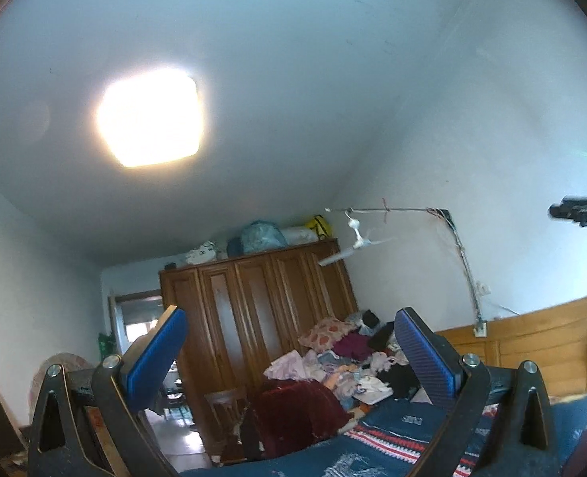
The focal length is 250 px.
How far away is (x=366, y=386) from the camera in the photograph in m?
1.650

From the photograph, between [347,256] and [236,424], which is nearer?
[236,424]

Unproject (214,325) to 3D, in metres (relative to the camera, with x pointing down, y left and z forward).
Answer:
(0.821, 0.745, 2.145)

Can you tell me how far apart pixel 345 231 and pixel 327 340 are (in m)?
1.139

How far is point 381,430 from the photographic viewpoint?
1.184 metres

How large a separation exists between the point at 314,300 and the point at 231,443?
1.703m

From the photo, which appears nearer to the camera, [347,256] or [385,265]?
[385,265]

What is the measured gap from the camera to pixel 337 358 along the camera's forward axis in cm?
192.8

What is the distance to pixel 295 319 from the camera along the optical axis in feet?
7.724

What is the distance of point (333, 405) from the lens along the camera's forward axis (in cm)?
157.5

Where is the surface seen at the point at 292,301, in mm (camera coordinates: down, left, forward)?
(629, 5, 2412)

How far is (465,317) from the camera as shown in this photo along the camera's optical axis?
4.005ft

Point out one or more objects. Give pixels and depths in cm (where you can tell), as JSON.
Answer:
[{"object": "dark red garment", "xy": [298, 411], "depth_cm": 151.1}, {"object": "doorway", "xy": [139, 319]}, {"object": "ceiling light", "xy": [151, 116]}, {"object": "tall wooden wardrobe", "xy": [254, 303], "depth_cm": 232.2}, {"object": "wooden headboard", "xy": [533, 343]}, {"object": "blue patterned cover", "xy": [334, 463]}]

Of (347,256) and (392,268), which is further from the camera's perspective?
(347,256)

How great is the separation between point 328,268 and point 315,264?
15.5 centimetres

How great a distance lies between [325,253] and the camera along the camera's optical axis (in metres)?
2.691

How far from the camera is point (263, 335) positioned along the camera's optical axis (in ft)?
7.342

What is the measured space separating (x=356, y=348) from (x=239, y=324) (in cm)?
109.7
